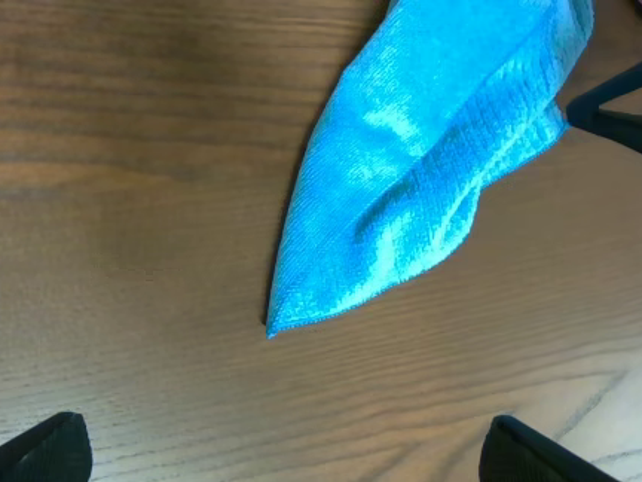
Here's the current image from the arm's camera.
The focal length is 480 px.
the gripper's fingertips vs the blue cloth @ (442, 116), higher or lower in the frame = lower
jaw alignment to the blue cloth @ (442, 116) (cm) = right by 9.9, up by 2.6
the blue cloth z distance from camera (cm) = 29.6
